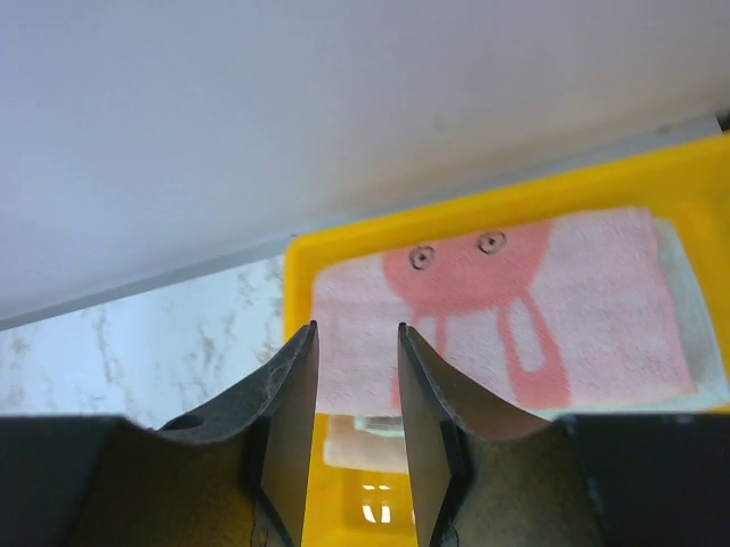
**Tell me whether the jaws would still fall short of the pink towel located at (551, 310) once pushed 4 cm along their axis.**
Yep.

